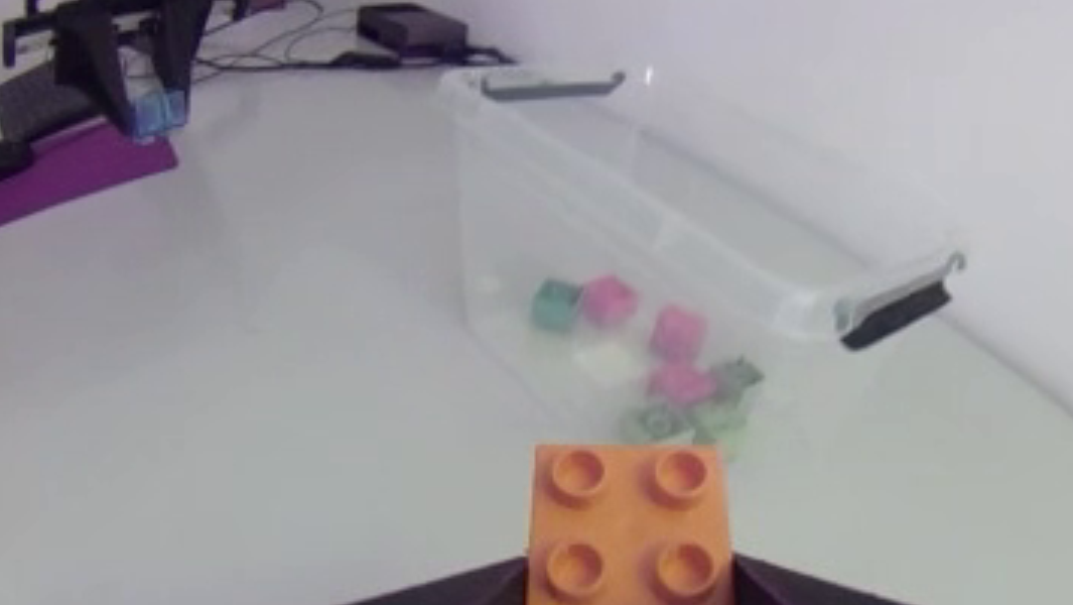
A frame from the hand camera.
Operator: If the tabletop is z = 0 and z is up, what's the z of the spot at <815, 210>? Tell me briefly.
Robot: Its height is 0.14 meters.
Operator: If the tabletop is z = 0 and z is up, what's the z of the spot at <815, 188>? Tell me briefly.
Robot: Its height is 0.15 meters.
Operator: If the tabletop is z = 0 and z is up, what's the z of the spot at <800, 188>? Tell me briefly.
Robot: It's 0.14 meters up.
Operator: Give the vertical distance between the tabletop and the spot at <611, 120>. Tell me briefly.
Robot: Its height is 0.13 meters.
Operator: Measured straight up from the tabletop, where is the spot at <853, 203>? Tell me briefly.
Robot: Its height is 0.15 meters.
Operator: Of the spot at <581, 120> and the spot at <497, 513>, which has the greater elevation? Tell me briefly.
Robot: The spot at <581, 120> is higher.
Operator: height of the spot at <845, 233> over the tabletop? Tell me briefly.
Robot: It's 0.13 meters up.
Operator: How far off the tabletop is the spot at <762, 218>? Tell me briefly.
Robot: It's 0.11 meters up.
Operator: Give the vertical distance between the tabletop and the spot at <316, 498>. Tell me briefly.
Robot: Its height is 0.00 meters.
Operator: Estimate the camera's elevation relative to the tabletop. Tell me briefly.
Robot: The camera is at 0.29 meters.
